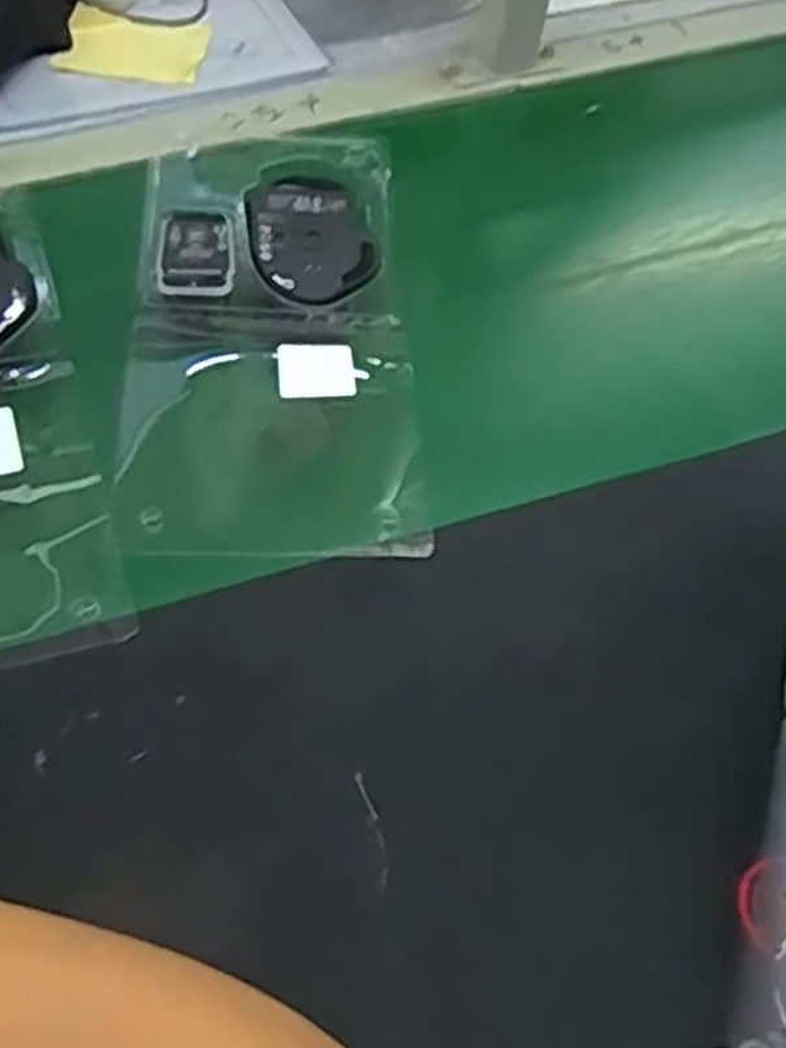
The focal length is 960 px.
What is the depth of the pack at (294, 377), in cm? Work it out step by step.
Edges: (272, 140), (272, 567)
Real size ≈ 24.4 cm
Size in the image = 567 - 140 = 427 px
Depth = focal length × real size / size in the image = 960 × 24.4 / 427 = 54.9 cm
